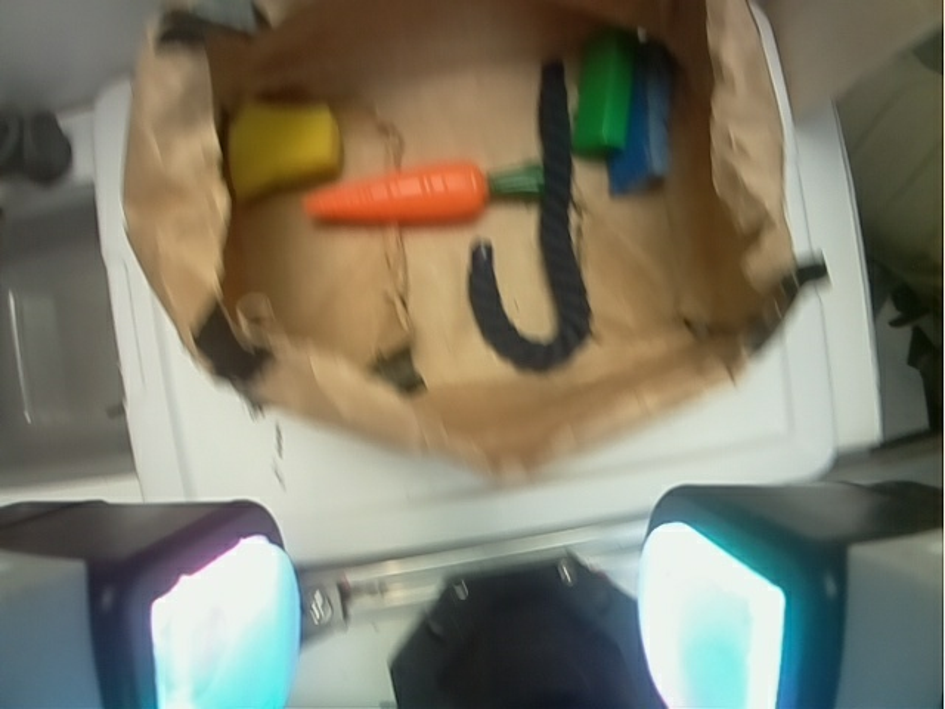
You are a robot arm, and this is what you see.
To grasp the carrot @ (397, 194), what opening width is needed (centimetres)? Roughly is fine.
3 cm

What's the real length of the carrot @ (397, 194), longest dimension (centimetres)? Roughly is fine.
9 cm

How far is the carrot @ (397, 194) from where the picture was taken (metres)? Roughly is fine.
0.25 m

